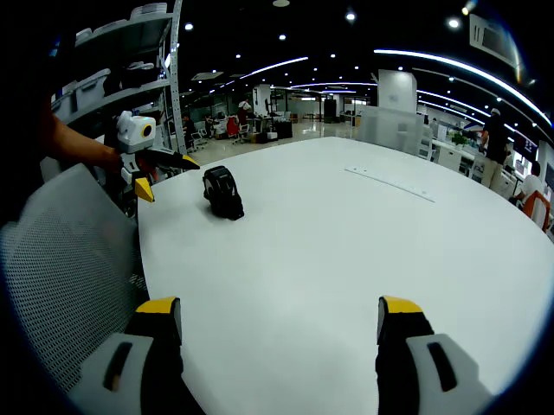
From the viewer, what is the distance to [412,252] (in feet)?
0.77

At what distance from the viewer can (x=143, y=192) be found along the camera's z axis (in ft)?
0.74

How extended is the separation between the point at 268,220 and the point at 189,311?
0.20 m

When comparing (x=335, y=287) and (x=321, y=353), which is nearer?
(x=321, y=353)

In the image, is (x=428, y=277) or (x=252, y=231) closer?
(x=428, y=277)

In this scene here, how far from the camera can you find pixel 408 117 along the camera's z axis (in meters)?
0.80

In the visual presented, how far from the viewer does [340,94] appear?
520.4 cm

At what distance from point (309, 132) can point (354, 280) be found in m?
4.95

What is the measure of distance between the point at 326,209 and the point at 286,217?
82mm

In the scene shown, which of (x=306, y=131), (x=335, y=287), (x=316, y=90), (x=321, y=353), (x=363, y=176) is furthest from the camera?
(x=316, y=90)

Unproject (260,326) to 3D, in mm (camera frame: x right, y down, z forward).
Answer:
(-21, 118, 164)

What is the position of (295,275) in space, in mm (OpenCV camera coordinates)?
(19, 78, 222)

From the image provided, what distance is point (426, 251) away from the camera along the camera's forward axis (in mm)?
230

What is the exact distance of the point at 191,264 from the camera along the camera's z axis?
0.787 ft

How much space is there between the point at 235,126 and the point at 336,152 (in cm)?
472.0

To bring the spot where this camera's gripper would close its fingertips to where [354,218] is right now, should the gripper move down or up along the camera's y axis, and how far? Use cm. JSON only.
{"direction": "up", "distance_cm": 5.3}

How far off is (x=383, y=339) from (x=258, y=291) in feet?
0.52

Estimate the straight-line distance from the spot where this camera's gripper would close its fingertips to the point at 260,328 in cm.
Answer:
7.2

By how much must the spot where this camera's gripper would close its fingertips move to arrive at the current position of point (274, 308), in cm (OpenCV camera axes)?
(-1.1, 4.3, 5.7)

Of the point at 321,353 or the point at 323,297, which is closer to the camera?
the point at 321,353

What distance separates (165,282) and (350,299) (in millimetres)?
242

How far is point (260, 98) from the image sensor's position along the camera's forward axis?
17.057 feet

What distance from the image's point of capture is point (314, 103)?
5.24 meters

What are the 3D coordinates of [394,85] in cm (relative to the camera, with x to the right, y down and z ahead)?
(317.3, -359.5, 342.0)

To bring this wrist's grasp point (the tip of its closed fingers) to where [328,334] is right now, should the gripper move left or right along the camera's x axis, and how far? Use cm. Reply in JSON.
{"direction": "right", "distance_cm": 4.4}

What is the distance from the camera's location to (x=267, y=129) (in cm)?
451.7

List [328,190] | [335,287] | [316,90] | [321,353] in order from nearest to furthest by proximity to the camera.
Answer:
[321,353] → [335,287] → [328,190] → [316,90]
